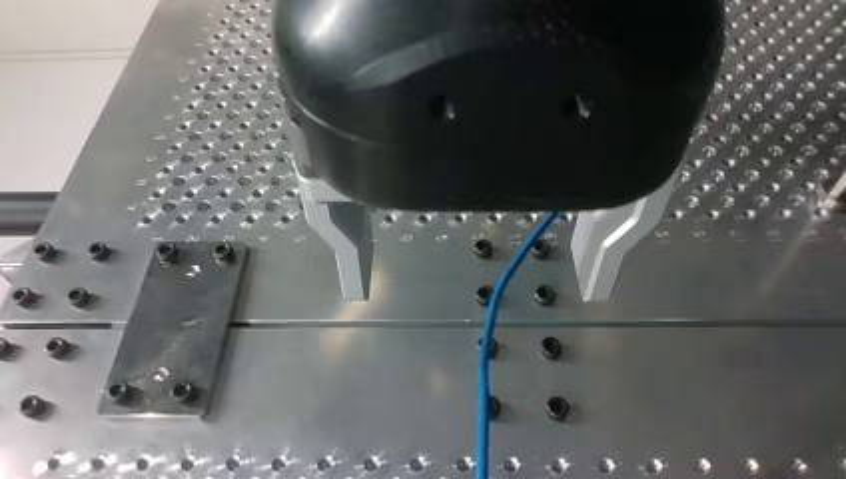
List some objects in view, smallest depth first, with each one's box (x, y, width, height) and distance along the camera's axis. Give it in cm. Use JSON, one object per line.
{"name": "black bolt", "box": [547, 397, 24, 24], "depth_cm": 27.4}
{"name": "black bolt", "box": [172, 381, 28, 24], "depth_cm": 27.8}
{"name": "black bolt", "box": [106, 381, 28, 24], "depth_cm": 27.9}
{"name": "black bolt", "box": [18, 395, 30, 24], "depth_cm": 27.9}
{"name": "black bolt", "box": [541, 337, 22, 24], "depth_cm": 29.2}
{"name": "black bolt", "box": [44, 337, 30, 22], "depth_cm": 29.8}
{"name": "blue cable", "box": [477, 212, 80, 267], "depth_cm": 30.0}
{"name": "black bolt", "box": [535, 285, 20, 20], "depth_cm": 31.0}
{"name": "black bolt", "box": [475, 285, 18, 20], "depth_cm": 31.1}
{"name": "black bolt", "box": [68, 287, 24, 22], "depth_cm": 31.5}
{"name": "black bolt", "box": [12, 287, 26, 20], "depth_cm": 31.9}
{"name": "black bolt", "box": [213, 243, 22, 20], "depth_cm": 32.3}
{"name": "black bolt", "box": [531, 240, 20, 19], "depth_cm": 32.7}
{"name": "black bolt", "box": [156, 241, 24, 22], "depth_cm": 32.8}
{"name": "black bolt", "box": [473, 240, 20, 19], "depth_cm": 33.0}
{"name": "black bolt", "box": [34, 241, 24, 22], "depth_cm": 33.3}
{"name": "black bolt", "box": [88, 241, 24, 20], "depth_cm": 33.8}
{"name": "gray metal plate", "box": [0, 0, 846, 323], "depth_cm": 38.9}

